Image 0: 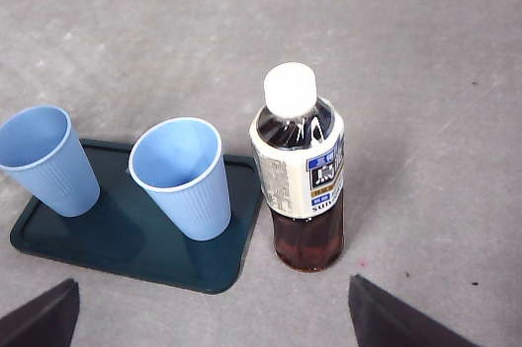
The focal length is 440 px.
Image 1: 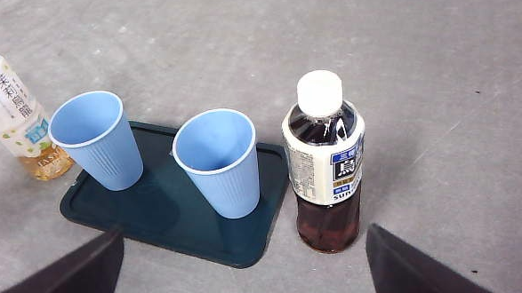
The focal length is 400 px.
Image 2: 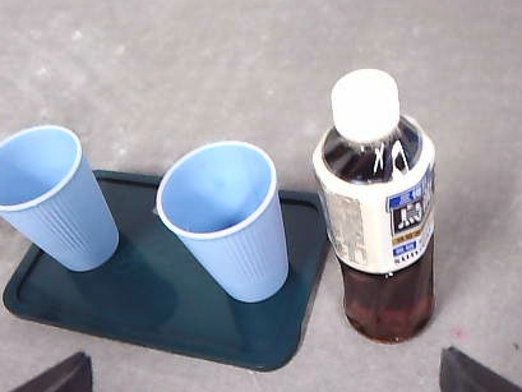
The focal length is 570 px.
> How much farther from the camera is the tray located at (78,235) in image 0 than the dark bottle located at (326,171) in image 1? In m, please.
0.182
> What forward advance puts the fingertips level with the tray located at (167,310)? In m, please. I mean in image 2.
0.302
